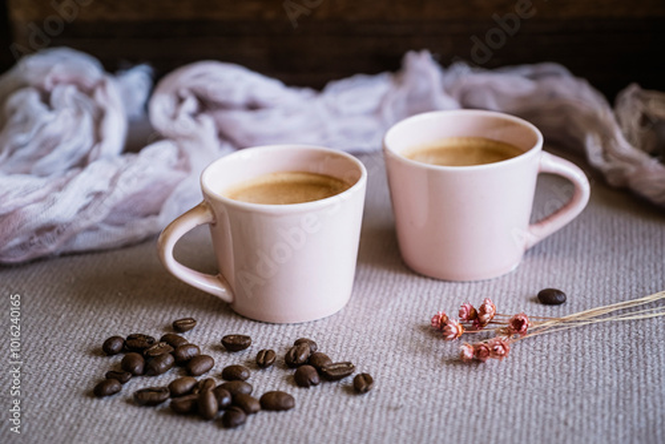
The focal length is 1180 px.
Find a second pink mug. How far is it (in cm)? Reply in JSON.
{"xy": [471, 196], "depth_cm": 48.6}
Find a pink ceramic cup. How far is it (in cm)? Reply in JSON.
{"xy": [275, 235], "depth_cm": 46.1}
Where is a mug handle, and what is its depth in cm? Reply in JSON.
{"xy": [182, 270], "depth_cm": 47.9}
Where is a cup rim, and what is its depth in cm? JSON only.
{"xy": [289, 205], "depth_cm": 45.8}
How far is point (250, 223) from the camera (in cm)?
46.0
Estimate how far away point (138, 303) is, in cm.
50.1
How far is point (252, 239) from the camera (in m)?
0.464
